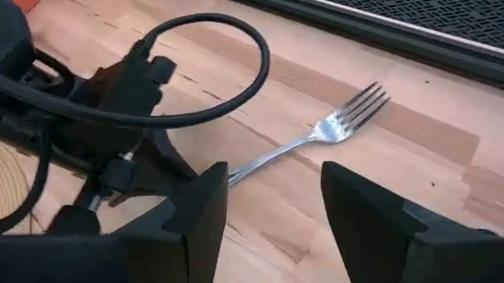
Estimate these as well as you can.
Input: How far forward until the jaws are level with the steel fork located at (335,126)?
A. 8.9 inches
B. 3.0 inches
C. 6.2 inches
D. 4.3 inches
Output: C
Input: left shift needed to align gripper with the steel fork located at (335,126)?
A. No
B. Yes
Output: A
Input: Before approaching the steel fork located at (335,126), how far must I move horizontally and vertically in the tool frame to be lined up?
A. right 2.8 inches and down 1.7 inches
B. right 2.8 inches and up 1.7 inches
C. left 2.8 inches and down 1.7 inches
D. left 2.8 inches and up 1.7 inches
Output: A
